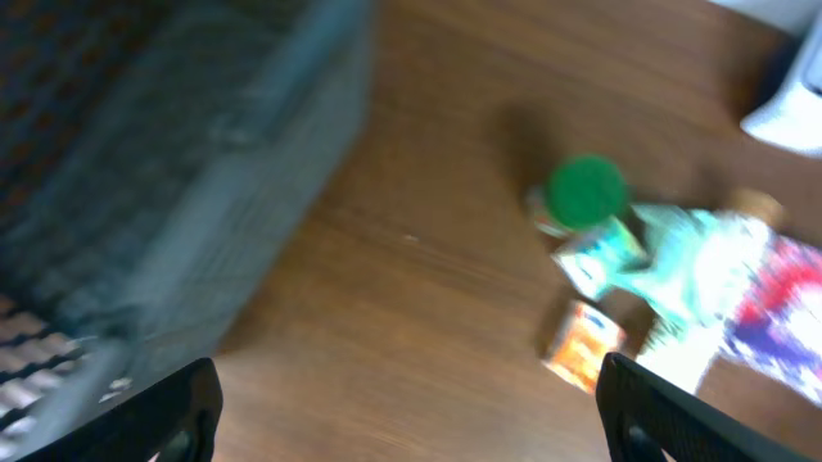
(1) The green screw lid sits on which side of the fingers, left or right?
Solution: right
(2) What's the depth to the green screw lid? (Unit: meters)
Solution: 0.370 m
